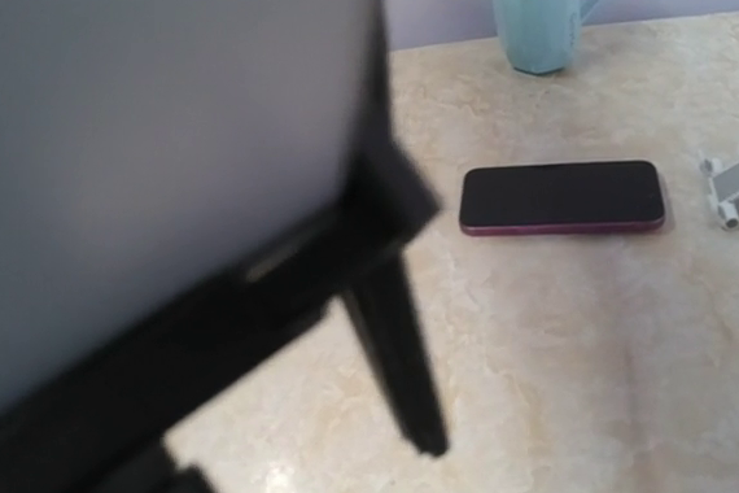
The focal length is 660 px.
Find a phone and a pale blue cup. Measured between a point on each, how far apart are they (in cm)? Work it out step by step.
Phone: at (597, 197), depth ≈ 45.8 cm
Pale blue cup: at (541, 11), depth ≈ 54.4 cm
Difference across the image ≈ 17.0 cm
Depth difference = 54.4 - 45.8 = 8.6 cm
Straight-line distance = √(difference across the image² + depth difference²) = √(17.0² + 8.6²) = 19.1 cm
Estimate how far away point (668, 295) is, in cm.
39.7
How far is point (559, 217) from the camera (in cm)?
45.4
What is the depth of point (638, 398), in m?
0.352
